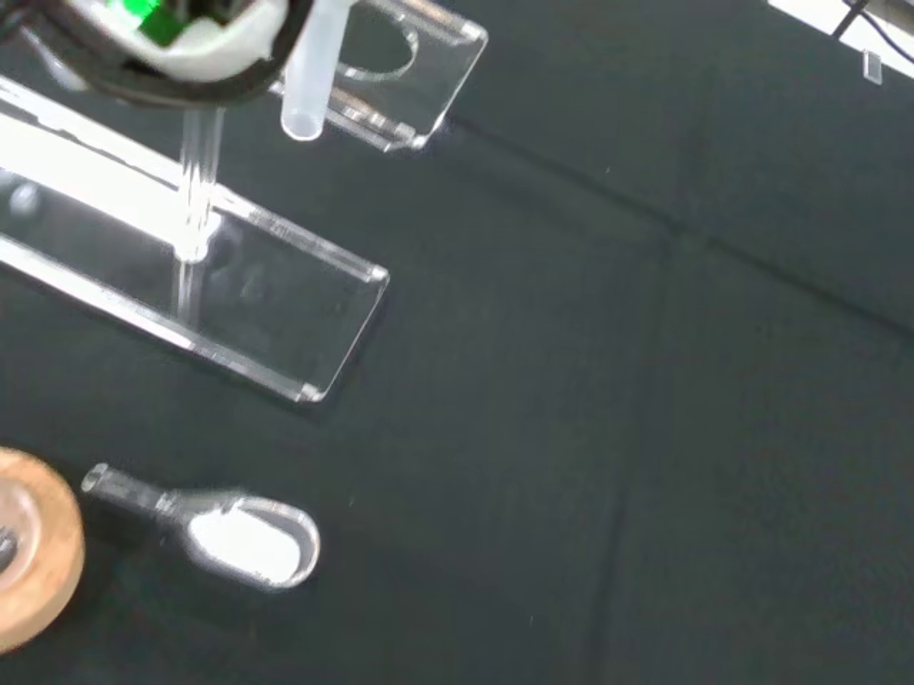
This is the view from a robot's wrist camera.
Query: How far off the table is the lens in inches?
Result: ~15.8 inches
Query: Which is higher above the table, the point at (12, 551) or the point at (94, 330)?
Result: The point at (12, 551)
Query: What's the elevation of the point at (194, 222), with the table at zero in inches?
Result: ~1.2 inches
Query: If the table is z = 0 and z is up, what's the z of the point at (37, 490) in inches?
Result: ~1.3 inches
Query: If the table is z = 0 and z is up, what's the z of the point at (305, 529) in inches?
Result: ~0.7 inches
